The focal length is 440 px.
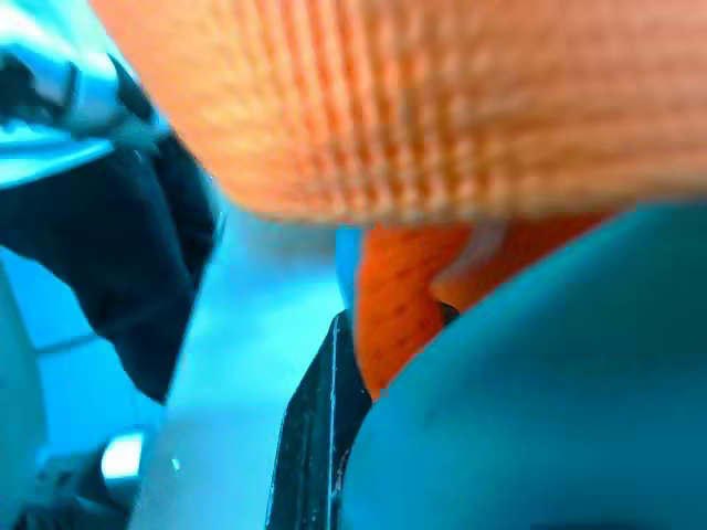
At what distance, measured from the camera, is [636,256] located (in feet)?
0.199

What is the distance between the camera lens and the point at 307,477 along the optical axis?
0.063 metres

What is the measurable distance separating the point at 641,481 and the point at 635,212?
0.036m

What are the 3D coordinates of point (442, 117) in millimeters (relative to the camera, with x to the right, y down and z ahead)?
(12, -19, 57)

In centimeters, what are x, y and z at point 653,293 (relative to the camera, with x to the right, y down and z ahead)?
(4.0, 0.4, 5.6)

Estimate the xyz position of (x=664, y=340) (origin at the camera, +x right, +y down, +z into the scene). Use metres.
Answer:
(0.039, 0.009, 0.053)

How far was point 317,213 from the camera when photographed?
73 millimetres

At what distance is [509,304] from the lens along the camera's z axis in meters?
0.068

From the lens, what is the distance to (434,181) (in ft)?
0.203

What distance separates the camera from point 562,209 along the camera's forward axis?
6.0cm

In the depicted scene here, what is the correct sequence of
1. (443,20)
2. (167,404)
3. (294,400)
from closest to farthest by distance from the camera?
(443,20) < (294,400) < (167,404)

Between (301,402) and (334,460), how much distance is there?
0.012 meters

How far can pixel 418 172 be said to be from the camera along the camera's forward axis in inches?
2.43

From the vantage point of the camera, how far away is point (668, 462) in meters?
0.047

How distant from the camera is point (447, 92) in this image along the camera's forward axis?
5.6 centimetres

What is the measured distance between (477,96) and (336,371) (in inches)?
1.80

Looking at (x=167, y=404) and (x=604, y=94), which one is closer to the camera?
(x=604, y=94)

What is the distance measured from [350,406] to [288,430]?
1.1cm

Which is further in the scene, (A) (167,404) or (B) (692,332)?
(A) (167,404)

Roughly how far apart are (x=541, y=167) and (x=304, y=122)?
33 mm

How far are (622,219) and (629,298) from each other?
0.045 ft

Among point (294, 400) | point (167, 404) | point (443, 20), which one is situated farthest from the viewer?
point (167, 404)
